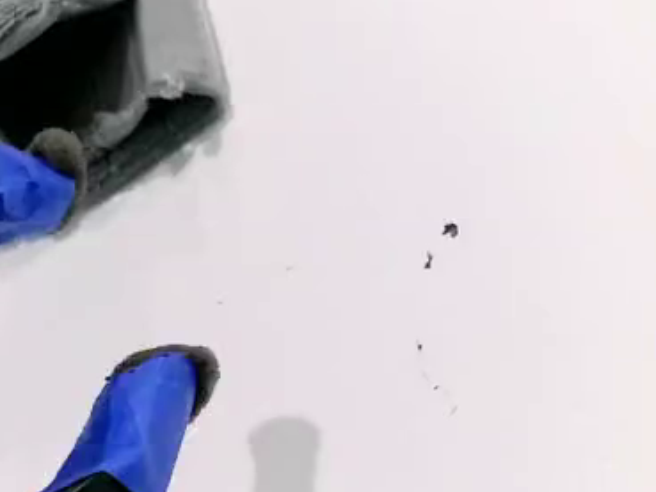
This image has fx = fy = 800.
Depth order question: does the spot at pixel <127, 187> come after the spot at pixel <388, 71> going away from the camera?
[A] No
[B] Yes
[B] Yes
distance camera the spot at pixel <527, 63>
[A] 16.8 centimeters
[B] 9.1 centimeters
[A] 16.8 centimeters
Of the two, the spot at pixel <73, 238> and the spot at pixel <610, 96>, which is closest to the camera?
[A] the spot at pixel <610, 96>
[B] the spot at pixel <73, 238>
[A] the spot at pixel <610, 96>
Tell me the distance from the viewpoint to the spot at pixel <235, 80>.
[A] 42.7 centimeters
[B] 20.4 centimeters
[B] 20.4 centimeters
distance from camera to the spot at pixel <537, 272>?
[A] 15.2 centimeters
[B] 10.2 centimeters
[A] 15.2 centimeters
